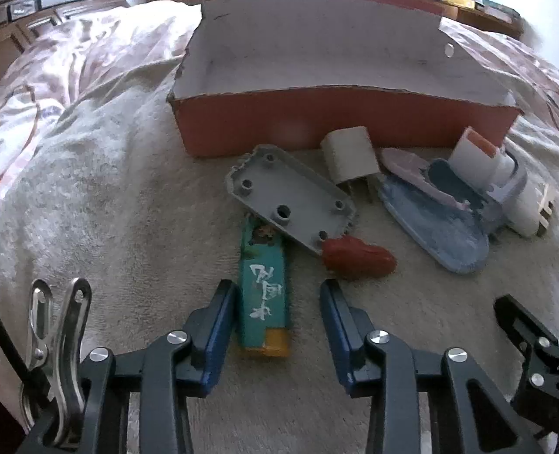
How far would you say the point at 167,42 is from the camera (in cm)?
32.3

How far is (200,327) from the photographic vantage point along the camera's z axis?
87mm

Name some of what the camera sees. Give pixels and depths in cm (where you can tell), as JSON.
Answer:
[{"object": "open red cardboard box", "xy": [345, 121], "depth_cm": 15.4}, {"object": "dark wooden headboard", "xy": [18, 12]}, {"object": "blue oval tray", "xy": [432, 226], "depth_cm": 13.1}, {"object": "green lighter", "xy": [265, 287], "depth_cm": 11.6}, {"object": "beige plug", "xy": [352, 158], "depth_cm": 14.0}, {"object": "grey plastic plate", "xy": [293, 195], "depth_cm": 14.1}]

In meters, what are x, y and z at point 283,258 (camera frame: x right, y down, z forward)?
(0.002, 0.015, 0.126)

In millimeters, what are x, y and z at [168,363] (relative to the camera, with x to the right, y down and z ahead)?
(-32, 40, 66)

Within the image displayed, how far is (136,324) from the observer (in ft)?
0.372

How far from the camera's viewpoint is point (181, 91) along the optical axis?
0.148 metres

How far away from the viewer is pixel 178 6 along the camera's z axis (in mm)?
819

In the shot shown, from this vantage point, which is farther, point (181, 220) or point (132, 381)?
point (181, 220)

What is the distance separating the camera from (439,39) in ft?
0.730

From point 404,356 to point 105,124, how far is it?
0.858 ft

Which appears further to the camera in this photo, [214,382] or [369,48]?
[369,48]

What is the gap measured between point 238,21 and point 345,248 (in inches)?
9.91

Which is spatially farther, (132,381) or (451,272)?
(451,272)

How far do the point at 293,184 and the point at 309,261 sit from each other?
1.66 inches

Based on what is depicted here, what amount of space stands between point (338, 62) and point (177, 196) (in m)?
0.229

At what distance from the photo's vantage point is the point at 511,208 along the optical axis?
12.3 centimetres

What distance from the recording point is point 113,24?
0.471 meters
